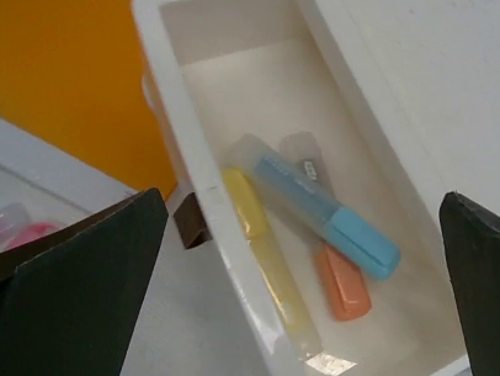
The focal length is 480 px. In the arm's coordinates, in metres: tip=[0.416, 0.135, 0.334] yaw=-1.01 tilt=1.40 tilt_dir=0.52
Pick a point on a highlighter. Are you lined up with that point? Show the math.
Highlighter: at (276, 273)
Where the gripper would land if lowered vertically: (260, 273)
Offset right in the image: about 0.014 m
Offset up in the image: about 0.013 m
Image right, in the arm's axes = (cos(yaw), sin(yaw)) = (cos(-1.01), sin(-1.01)) = (0.532, -0.847)
Image up, in the arm's axes = (-sin(yaw), cos(yaw)) = (0.847, 0.532)
Move = offset right * image right + offset up * image up = 0.014 * (0.532, -0.847) + 0.013 * (0.847, 0.532) = (0.018, -0.005) m
New position = tip + move = (0.416, 0.135) + (0.018, -0.005) = (0.434, 0.130) m
Distance to move = sqrt(0.018^2 + (-0.005)^2) = 0.019 m
Lined up (within 0.02 m)? 0.019 < 0.02, so yes
